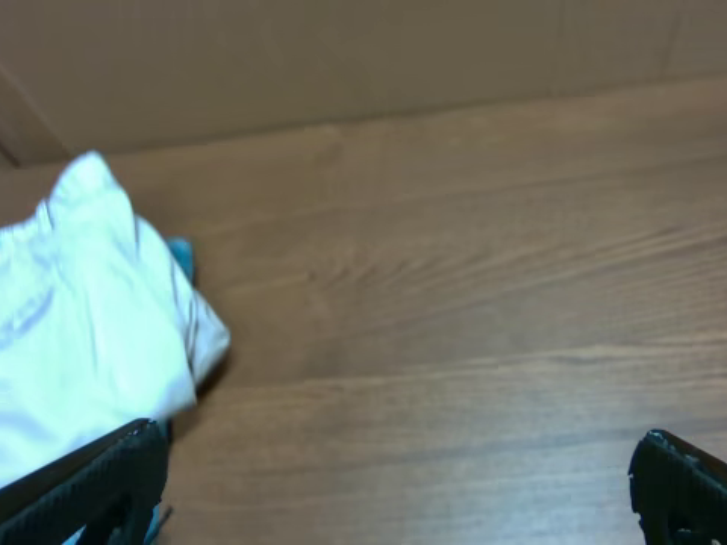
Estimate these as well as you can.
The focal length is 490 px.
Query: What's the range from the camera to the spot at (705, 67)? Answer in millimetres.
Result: About 597mm
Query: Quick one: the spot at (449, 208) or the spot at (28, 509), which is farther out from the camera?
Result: The spot at (449, 208)
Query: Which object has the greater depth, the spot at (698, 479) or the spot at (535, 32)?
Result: The spot at (535, 32)
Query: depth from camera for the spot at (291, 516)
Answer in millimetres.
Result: About 363mm
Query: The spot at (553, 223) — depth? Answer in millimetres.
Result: About 495mm
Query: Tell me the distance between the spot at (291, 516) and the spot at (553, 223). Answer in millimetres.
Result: About 363mm
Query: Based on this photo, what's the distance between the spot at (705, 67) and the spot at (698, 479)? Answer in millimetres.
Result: About 719mm
